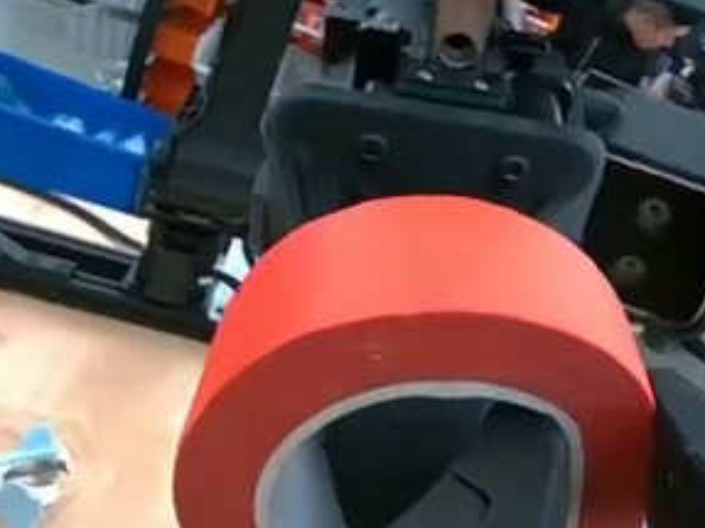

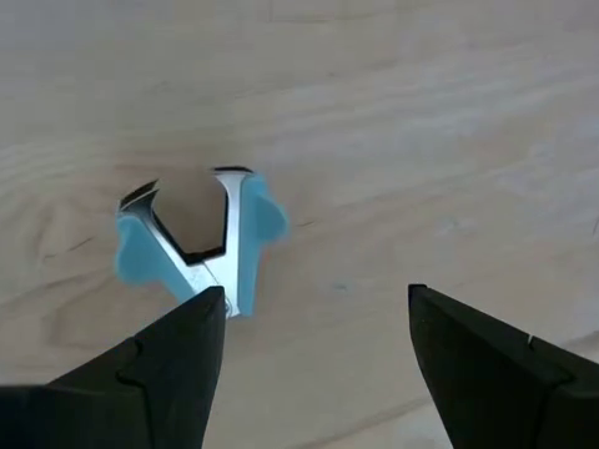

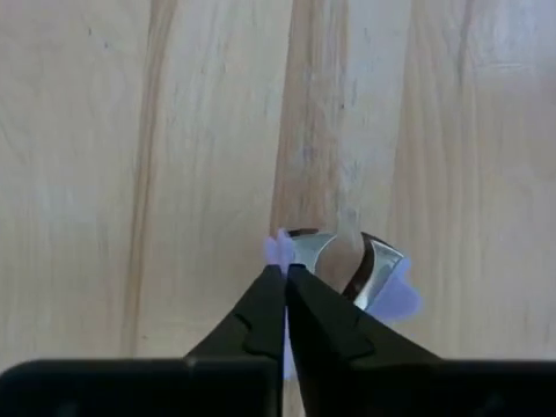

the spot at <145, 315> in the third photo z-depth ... 12 centimetres
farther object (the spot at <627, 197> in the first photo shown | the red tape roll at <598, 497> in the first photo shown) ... The spot at <627, 197> in the first photo shown
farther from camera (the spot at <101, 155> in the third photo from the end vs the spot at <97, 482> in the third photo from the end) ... The spot at <101, 155> in the third photo from the end
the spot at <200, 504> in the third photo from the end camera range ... 10 centimetres
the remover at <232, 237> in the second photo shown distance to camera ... 12 centimetres
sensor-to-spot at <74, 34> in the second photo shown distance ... 12 centimetres
